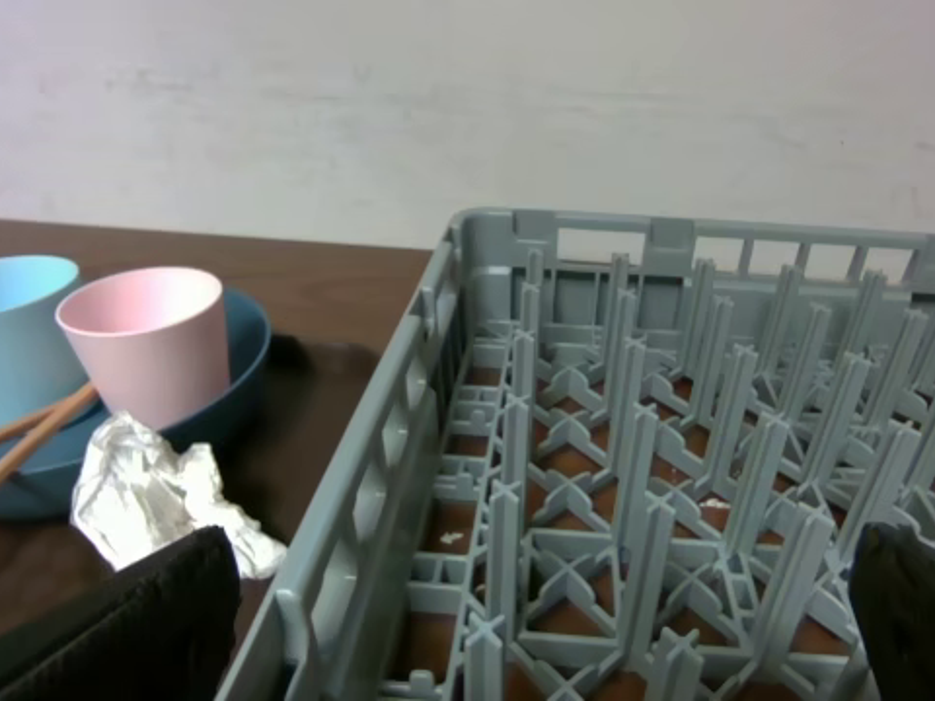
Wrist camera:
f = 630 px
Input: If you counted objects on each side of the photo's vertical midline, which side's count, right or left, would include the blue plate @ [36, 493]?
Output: Left.
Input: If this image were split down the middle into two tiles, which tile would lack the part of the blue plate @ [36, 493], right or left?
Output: Right.
